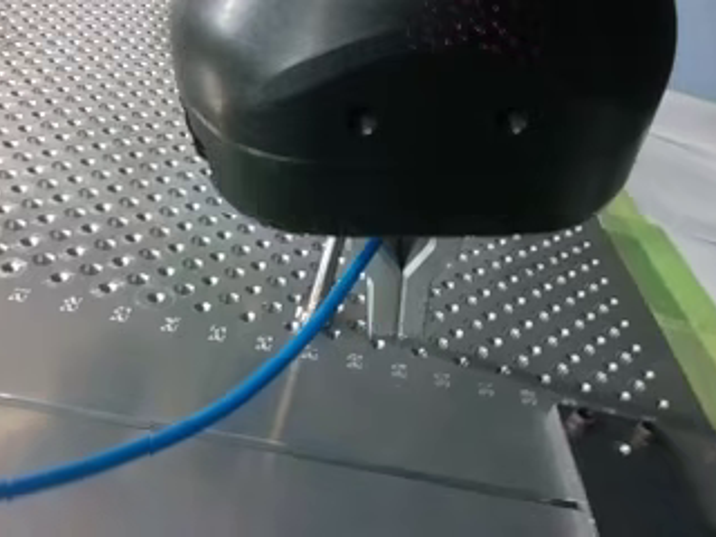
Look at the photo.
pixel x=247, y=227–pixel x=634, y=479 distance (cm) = 21.6
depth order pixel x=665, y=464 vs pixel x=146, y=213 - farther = pixel x=146, y=213
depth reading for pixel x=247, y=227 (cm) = 35.6
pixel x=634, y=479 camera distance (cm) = 27.2
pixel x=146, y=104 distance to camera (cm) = 44.4
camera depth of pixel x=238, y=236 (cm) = 34.7
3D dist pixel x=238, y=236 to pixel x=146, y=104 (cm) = 15.3
